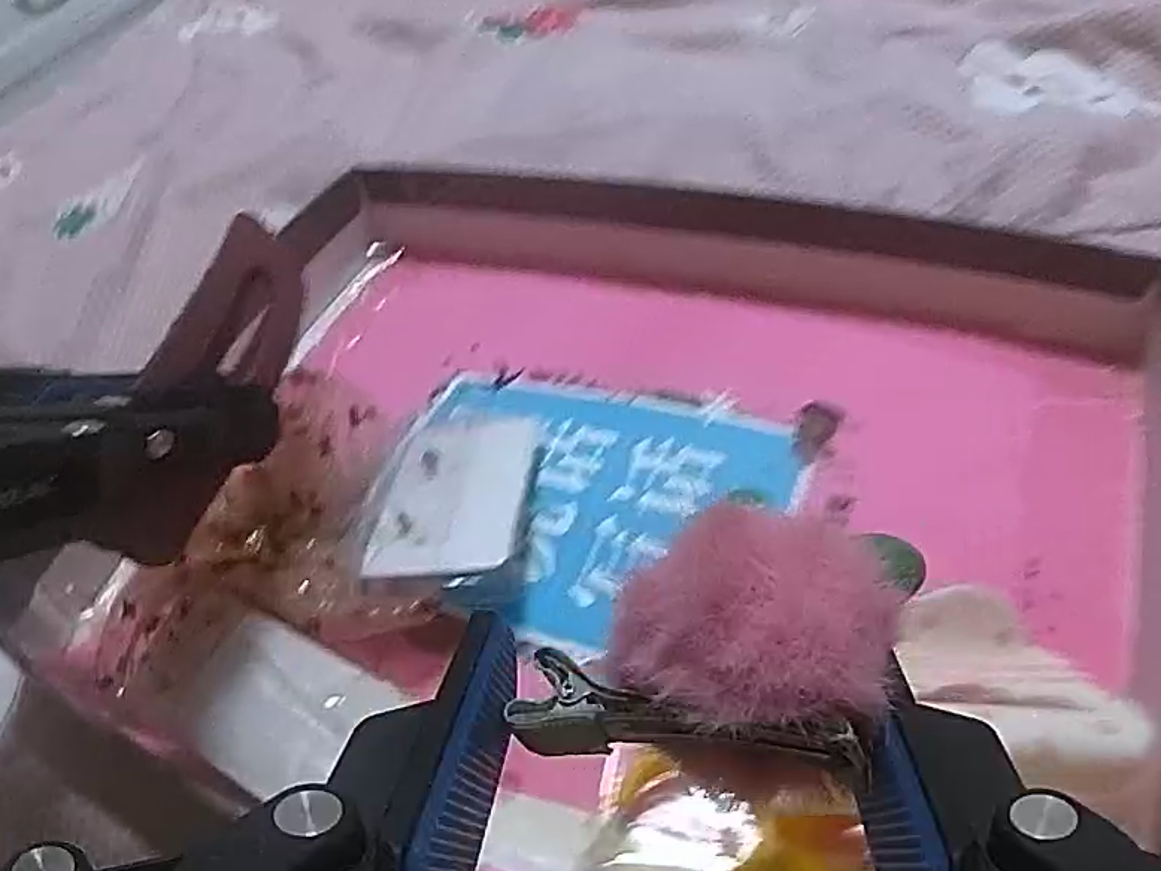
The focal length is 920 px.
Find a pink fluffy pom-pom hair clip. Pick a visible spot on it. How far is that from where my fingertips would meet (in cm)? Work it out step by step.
Where the fingertips would meet: pixel (682, 665), depth ≈ 12.9 cm
Pink fluffy pom-pom hair clip: pixel (752, 642), depth ≈ 10.2 cm
Forward = object depth - fingertip depth = 10.2 - 12.9 = -2.7 cm
Right of the fingertips ≈ 0.8 cm
Down from the fingertips ≈ -1.1 cm
Straight-line distance = sqrt(forward^2 + right^2 + down^2) = sqrt((-2.7)^2 + 0.8^2 + (-1.1)^2) = 3.0 cm
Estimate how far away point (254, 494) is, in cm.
23.6
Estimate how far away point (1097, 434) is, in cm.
25.1
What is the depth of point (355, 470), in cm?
23.8
